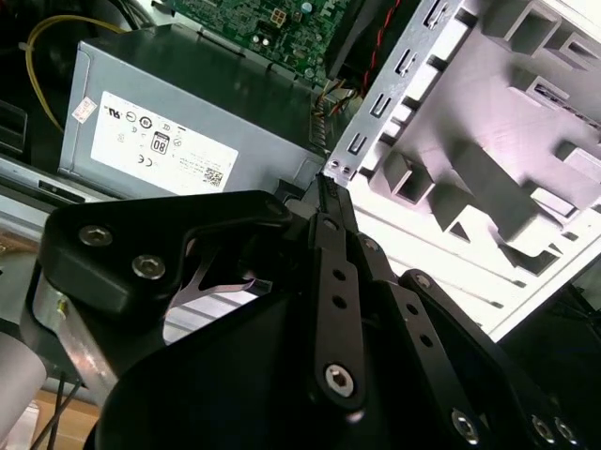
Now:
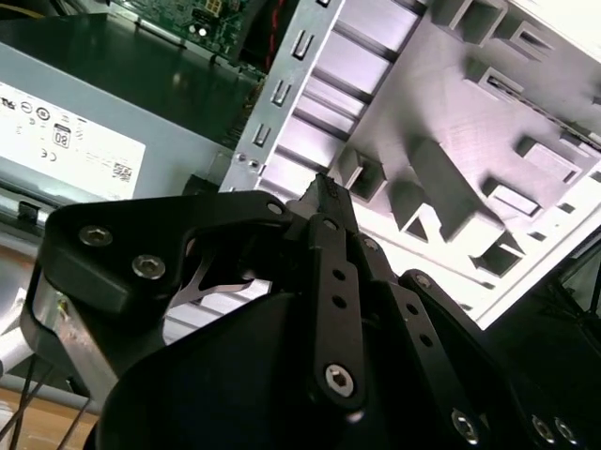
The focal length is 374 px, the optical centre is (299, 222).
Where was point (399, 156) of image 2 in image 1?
[441, 159]
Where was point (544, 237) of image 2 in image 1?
[576, 237]
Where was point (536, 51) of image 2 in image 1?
[584, 60]
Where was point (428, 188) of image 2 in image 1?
[475, 191]
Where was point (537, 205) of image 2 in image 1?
[573, 207]
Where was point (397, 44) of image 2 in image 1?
[447, 54]
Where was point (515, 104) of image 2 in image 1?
[557, 110]
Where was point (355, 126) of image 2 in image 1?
[402, 131]
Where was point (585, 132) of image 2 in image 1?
out of view
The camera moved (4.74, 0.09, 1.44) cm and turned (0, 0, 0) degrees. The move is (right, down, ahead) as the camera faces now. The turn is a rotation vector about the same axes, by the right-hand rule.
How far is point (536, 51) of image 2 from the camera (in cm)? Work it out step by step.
Same point in image 1: (584, 60)
Lens distortion: small
With the camera's turn undone = (584, 60) rotated by (0, 0, 0) degrees = (584, 60)
Parallax in x = 584 − 536 = 48 px
Pixels from centre = 584 − 299 = 285 px
Depth = (focal length × move right − pixels from centre × move ahead) / parallax = (374 × 4.74 − 285 × 1.44) / 48 = (1772.76 − 410.4) / 48 = 1362.36 / 48 = 28.4 cm
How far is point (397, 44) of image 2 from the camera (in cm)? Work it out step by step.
Same point in image 1: (447, 54)
Lens distortion: small
With the camera's turn undone = (447, 54) rotated by (0, 0, 0) degrees = (447, 54)
Parallax in x = 447 − 397 = 50 px
Pixels from centre = 447 − 299 = 148 px
Depth = (focal length × move right − pixels from centre × move ahead) / parallax = (374 × 4.74 − 148 × 1.44) / 50 = (1772.76 − 213.12) / 50 = 1559.64 / 50 = 31.2 cm
